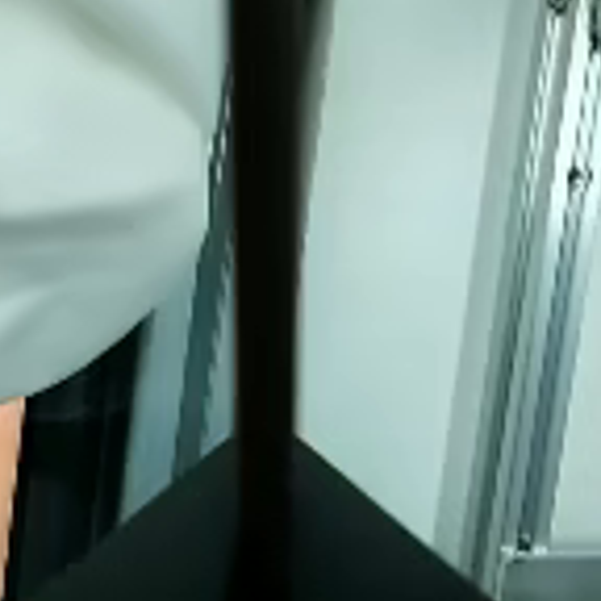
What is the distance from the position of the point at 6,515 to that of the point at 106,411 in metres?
0.04

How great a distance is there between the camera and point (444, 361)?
0.32 meters

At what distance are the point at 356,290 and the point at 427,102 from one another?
0.202 feet

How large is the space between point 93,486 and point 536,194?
0.536ft

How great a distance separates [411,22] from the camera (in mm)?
305

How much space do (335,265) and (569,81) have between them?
94 millimetres

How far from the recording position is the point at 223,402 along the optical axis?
0.29 meters

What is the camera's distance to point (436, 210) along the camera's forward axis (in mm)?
315

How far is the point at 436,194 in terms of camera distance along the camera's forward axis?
1.033ft

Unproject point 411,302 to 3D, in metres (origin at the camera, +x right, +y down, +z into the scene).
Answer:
(0.034, 0.001, 0.315)

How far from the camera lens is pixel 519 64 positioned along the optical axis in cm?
32.2

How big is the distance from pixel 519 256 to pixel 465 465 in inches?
2.74

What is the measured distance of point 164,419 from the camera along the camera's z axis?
0.931 ft

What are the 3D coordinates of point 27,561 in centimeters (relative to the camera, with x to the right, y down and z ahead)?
(-7.5, 7.2, 27.1)

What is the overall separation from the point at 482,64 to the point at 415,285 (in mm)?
72

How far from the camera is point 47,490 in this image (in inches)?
10.71

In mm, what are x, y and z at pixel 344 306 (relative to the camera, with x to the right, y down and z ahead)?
(13, 2, 305)

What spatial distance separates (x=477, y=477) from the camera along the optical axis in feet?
1.08
